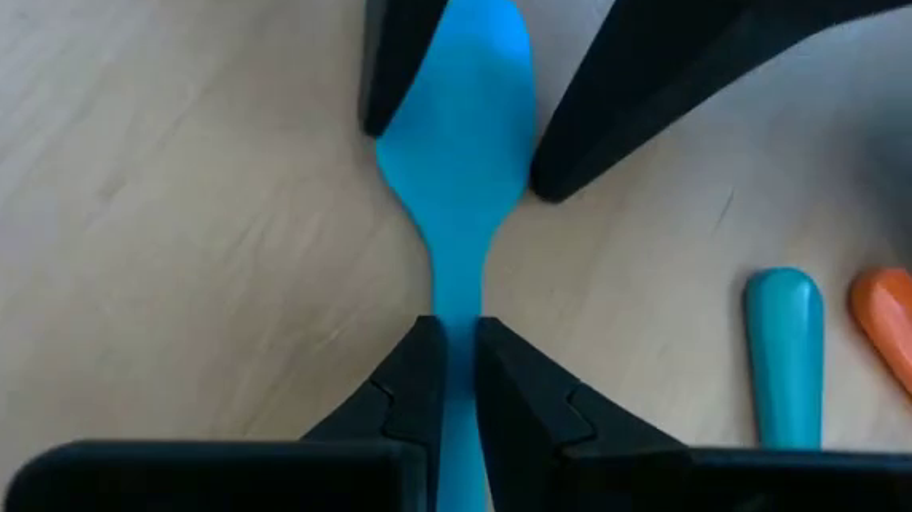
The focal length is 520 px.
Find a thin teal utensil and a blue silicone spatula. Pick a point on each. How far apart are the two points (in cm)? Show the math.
Thin teal utensil: pixel (459, 134), depth ~ 11.6 cm
Blue silicone spatula: pixel (782, 294), depth ~ 12.4 cm
Gap in the image plane ~ 8.7 cm
Depth gap = 12.4 - 11.6 = 0.8 cm
Total distance = sqrt(gap in the image plane**2 + depth gap**2) = sqrt(8.7**2 + 0.8**2) = 8.7 cm
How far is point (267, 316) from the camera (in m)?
0.098
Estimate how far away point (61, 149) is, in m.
0.093
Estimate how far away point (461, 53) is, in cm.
11.5
